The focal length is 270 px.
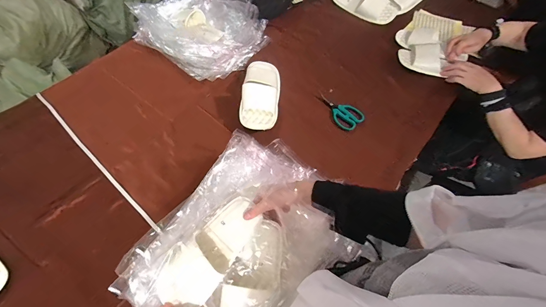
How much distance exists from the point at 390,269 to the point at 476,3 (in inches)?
53.98

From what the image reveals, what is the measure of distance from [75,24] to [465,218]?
7.163 feet

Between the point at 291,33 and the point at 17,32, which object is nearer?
the point at 291,33

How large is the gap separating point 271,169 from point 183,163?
9.69 inches

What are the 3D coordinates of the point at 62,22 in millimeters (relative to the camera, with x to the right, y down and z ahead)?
(-1257, -780, 1584)

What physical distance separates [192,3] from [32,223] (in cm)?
89.3

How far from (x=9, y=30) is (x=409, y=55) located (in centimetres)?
179.7

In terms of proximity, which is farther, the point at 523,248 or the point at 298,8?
the point at 298,8

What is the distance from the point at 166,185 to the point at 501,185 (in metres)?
1.199

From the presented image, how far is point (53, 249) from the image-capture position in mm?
583

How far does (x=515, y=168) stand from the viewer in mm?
952

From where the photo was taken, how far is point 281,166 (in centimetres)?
62.8

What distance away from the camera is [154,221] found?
24.56 inches

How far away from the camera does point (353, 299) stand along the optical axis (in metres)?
0.260

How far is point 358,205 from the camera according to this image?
468 mm

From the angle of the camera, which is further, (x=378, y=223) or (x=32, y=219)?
(x=32, y=219)

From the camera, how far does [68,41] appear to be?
5.304ft

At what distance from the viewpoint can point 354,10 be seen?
1.042 metres

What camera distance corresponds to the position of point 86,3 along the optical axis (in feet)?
5.691

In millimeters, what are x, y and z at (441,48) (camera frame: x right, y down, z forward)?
(591, -368, 927)

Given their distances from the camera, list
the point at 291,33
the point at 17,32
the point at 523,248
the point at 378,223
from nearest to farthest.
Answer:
the point at 523,248, the point at 378,223, the point at 291,33, the point at 17,32

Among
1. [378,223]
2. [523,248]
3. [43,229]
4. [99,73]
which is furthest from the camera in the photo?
[99,73]

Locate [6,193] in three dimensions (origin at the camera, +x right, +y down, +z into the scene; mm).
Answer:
(-657, 99, 655)
